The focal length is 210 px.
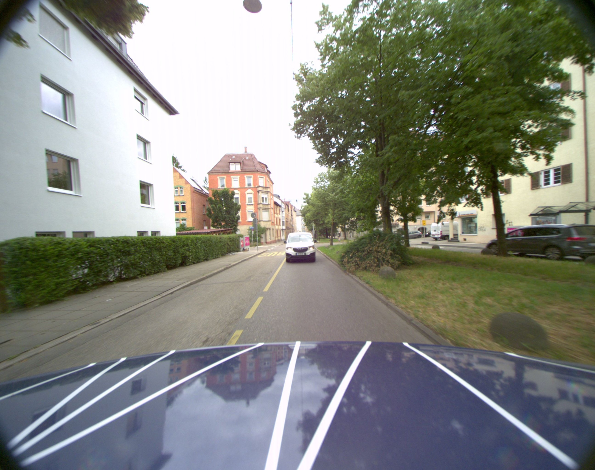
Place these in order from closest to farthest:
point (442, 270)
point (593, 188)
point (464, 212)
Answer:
1. point (442, 270)
2. point (593, 188)
3. point (464, 212)

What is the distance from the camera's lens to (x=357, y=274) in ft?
25.0

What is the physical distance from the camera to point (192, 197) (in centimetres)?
3894

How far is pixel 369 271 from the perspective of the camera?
7.73 m

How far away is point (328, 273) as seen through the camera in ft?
29.1

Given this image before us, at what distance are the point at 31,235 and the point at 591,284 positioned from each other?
1611 centimetres

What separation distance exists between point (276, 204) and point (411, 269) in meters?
48.6

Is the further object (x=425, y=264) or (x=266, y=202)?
(x=266, y=202)

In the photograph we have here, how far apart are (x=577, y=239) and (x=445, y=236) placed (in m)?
22.9

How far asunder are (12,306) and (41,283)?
657 millimetres

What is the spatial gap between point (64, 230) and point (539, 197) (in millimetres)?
29057

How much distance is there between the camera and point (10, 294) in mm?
4730

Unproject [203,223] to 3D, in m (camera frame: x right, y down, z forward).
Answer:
(-19.55, -2.86, 42.76)

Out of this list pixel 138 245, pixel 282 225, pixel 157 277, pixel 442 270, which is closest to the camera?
pixel 442 270

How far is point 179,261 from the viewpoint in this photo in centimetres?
1109

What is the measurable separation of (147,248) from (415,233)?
41.1 m

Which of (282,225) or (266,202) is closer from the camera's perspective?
(266,202)

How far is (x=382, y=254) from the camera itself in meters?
7.82

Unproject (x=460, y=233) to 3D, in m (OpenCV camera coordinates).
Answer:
(18.71, -0.44, 24.20)

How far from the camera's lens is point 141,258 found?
839 cm

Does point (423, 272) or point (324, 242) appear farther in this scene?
point (324, 242)

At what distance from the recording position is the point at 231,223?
80.0ft

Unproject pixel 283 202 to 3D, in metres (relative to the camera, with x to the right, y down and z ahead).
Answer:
(-4.74, -10.55, 63.70)
